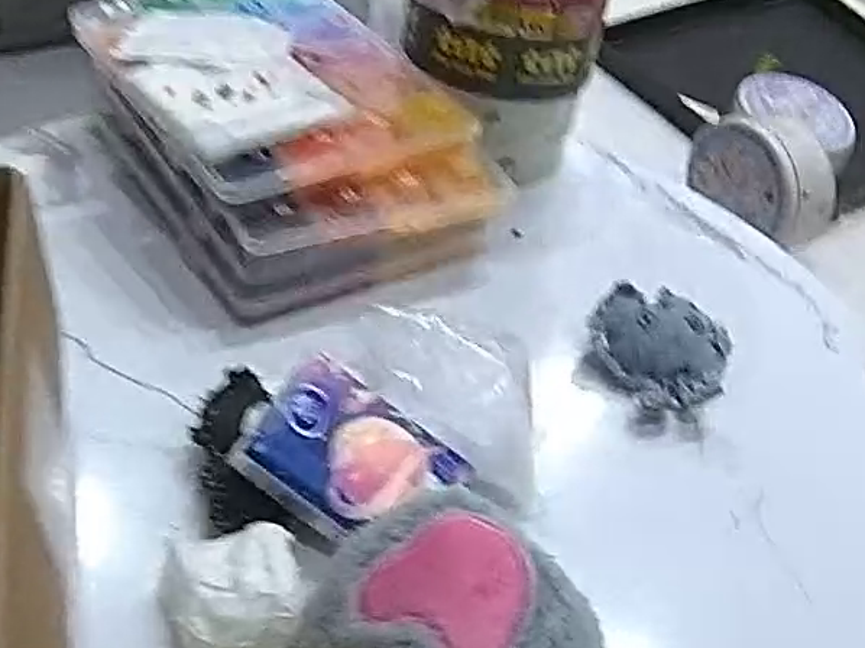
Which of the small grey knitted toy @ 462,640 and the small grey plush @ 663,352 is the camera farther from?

The small grey plush

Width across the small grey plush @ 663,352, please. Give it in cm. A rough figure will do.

Roughly 6 cm

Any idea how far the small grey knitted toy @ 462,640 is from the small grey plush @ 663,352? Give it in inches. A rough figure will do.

Roughly 8 in

